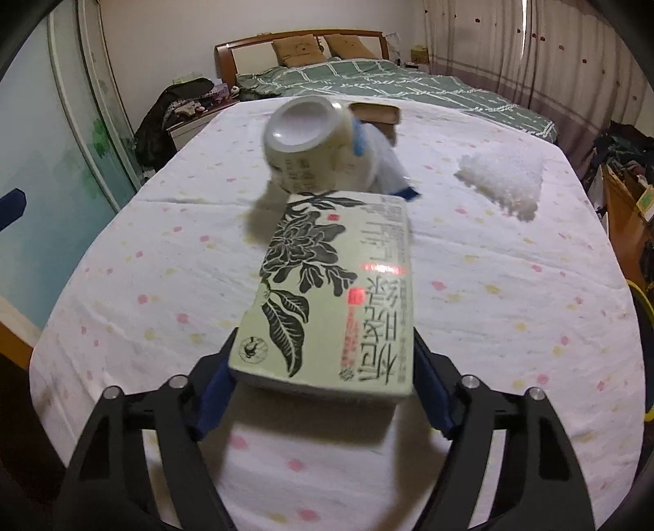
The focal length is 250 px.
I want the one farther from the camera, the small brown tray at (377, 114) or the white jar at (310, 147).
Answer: the small brown tray
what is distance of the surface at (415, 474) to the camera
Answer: 0.08 m
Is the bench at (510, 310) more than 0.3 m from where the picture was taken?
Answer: no
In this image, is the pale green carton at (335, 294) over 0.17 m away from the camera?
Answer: no
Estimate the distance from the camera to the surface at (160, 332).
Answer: 0.13 m
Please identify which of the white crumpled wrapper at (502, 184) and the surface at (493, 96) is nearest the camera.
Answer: the white crumpled wrapper at (502, 184)
